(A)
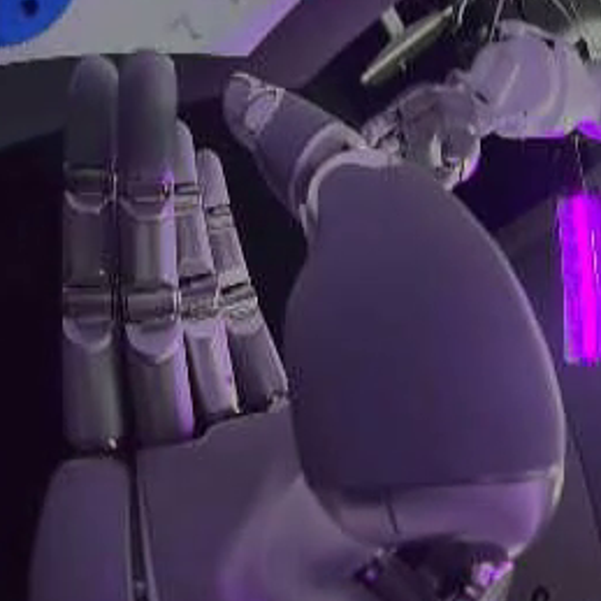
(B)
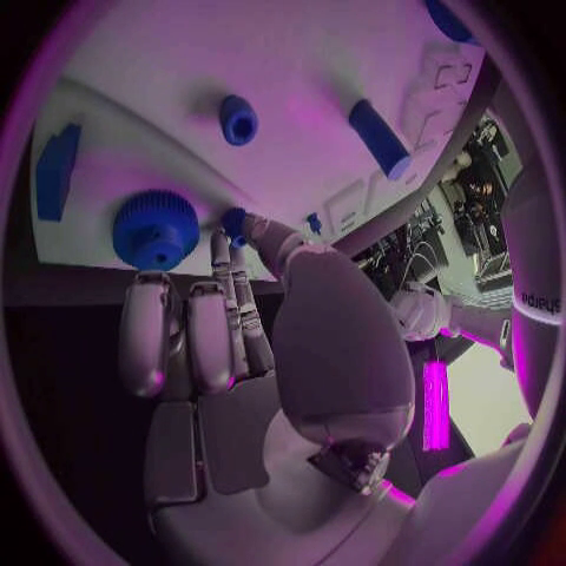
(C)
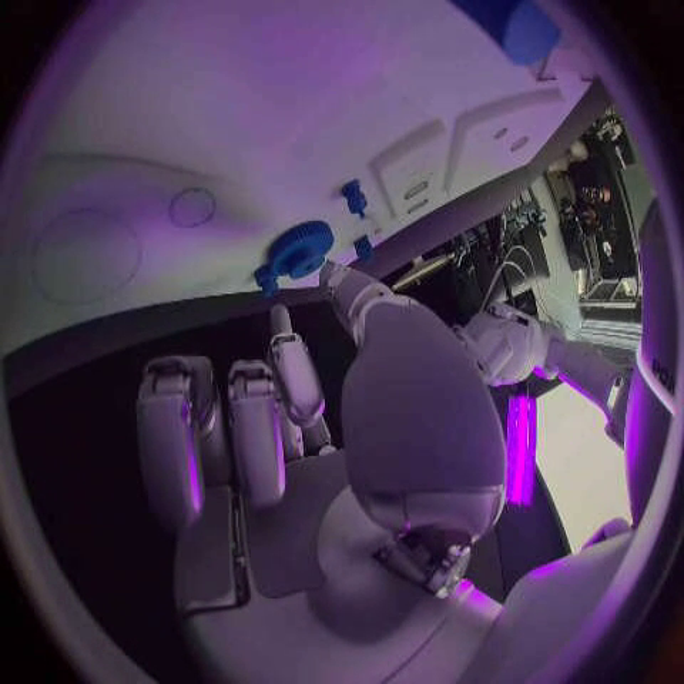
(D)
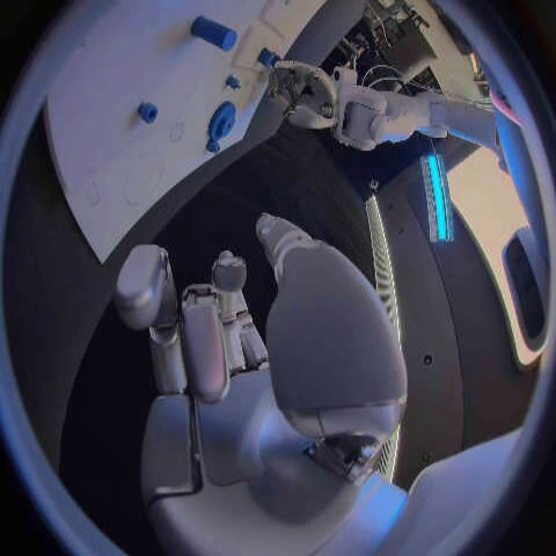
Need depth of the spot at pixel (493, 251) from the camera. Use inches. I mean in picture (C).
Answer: Approximately 24.4 in.
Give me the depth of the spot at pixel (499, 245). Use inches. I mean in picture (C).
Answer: The spot at pixel (499, 245) sits about 22.7 in away.
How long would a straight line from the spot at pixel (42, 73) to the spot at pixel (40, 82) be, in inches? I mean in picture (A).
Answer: Close to 0.3 in.
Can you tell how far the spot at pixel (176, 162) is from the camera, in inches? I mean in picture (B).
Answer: Somewhere near 2.5 in.
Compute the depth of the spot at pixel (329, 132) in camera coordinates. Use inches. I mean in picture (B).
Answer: Somewhere near 3.1 in.
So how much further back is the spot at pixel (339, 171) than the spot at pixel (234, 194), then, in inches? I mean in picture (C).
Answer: Depth difference is 0.9 in.
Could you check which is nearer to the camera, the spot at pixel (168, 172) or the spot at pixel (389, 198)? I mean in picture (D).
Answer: That's the spot at pixel (168, 172).
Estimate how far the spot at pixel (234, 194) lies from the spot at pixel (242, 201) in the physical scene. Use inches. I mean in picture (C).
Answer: 0.3 in or so.
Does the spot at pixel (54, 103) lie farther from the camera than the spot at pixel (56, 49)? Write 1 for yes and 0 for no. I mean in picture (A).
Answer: 1
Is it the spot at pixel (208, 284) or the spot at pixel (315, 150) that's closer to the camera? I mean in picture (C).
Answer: The spot at pixel (315, 150) is nearer.
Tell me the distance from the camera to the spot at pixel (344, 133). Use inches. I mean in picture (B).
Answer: Roughly 3.2 in from the viewpoint.
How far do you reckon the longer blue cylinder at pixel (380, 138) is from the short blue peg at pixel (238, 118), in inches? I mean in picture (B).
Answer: Around 2.8 in, point to point.
